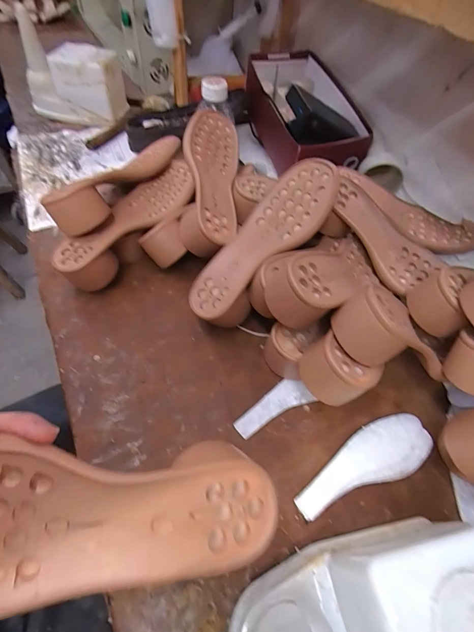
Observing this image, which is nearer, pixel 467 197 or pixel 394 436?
pixel 394 436

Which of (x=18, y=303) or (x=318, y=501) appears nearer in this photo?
(x=318, y=501)

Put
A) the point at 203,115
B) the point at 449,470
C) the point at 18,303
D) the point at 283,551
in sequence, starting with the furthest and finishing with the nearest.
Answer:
the point at 18,303, the point at 203,115, the point at 449,470, the point at 283,551

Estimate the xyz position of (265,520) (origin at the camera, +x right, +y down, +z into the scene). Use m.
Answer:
(0.019, 0.135, 0.208)

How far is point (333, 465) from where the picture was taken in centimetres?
32.4

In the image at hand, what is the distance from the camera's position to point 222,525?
0.201 m

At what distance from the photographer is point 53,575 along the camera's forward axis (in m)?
0.181

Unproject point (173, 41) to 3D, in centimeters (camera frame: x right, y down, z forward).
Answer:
(-12.1, -52.1, 60.0)

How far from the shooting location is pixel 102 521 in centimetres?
18.8

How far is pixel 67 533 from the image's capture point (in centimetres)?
18.7

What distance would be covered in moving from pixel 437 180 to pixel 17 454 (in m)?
0.649

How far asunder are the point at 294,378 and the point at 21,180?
23.14 inches

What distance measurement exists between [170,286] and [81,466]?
30.1 centimetres

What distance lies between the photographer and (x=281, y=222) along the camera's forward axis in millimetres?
409

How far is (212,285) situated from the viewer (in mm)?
393

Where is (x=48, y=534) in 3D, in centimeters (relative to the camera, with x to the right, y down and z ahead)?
(-11.1, 12.9, 18.6)

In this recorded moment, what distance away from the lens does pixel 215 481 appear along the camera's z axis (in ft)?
0.664

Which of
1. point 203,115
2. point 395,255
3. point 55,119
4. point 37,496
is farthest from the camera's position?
point 55,119

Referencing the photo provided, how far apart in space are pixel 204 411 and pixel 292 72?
2.485 feet

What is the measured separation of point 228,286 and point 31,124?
0.661 m

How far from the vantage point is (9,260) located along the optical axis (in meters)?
1.352

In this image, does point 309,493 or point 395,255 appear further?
point 395,255

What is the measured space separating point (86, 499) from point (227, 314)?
249 mm
